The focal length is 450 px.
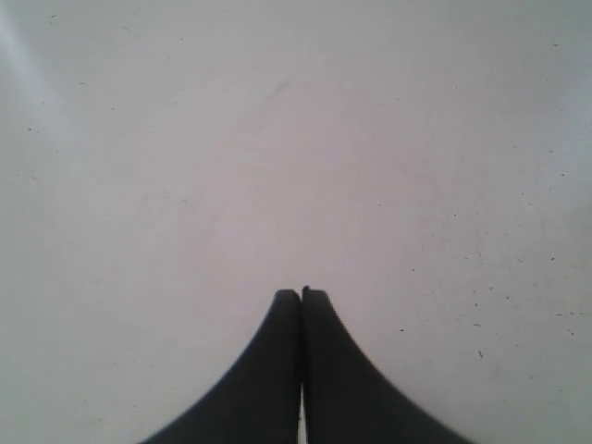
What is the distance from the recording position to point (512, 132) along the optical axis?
359mm

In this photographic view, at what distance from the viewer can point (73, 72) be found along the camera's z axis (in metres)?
0.457

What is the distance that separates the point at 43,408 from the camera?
222 millimetres

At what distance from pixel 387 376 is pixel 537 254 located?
0.405 feet

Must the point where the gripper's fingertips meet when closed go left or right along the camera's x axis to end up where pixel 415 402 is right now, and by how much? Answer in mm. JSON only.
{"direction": "right", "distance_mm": 56}

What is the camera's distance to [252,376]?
7.7 centimetres

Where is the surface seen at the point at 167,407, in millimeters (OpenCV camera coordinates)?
(-61, 99, 221)

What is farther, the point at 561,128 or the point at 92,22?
the point at 92,22

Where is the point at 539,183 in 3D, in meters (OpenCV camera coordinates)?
(0.169, -0.012, 0.317)

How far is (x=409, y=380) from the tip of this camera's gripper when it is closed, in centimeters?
13.1

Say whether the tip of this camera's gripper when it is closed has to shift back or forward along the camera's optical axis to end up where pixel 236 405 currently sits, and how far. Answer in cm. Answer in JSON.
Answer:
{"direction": "back", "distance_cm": 5.2}

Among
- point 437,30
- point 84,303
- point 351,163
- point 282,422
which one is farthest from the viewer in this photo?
point 437,30

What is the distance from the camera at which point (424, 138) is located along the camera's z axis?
0.359m

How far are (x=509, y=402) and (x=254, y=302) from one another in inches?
5.35

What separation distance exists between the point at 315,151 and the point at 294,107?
0.064m

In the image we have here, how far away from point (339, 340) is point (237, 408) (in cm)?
2.8

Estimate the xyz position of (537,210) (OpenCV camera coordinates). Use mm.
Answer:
(159, 6, 300)

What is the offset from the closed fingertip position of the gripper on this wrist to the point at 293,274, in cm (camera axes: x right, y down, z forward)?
(-0.2, 1.2, 15.2)

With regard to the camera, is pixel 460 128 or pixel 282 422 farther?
pixel 460 128

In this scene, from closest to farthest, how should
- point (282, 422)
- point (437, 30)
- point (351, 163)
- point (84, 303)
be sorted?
point (282, 422)
point (84, 303)
point (351, 163)
point (437, 30)

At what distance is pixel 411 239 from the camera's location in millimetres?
287

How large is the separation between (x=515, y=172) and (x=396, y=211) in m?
0.096

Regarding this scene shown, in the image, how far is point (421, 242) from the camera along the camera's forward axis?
0.933 feet

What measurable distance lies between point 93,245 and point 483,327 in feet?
0.779

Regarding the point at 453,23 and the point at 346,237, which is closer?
the point at 346,237

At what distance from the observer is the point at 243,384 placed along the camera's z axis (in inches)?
2.93

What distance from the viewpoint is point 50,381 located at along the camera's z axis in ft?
0.761
